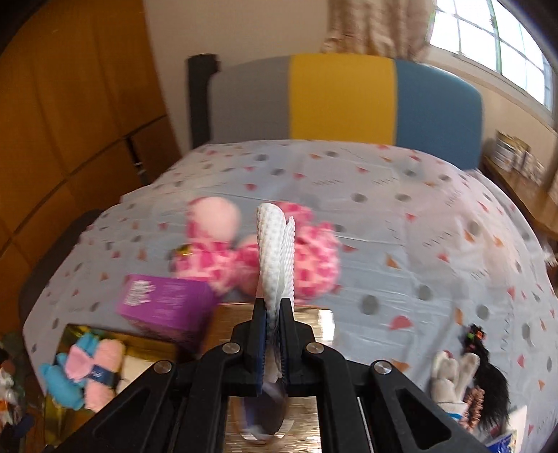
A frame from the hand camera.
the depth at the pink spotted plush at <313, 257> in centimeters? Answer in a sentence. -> The pink spotted plush at <313, 257> sits 25.0 cm from the camera.
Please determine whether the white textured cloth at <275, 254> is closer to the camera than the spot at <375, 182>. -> Yes
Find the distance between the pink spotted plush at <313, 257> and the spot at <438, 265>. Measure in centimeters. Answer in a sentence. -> The straight-line distance between the pink spotted plush at <313, 257> and the spot at <438, 265> is 24.1 cm.
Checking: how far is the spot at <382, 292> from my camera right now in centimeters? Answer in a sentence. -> The distance from the camera to the spot at <382, 292> is 29.5 cm.
